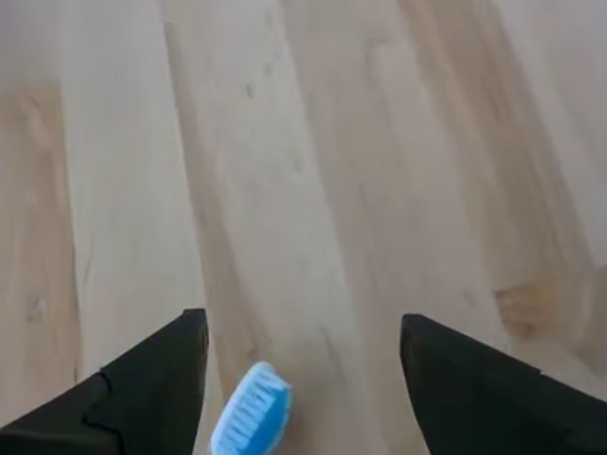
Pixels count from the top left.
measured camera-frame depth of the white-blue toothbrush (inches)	5
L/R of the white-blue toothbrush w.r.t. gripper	left
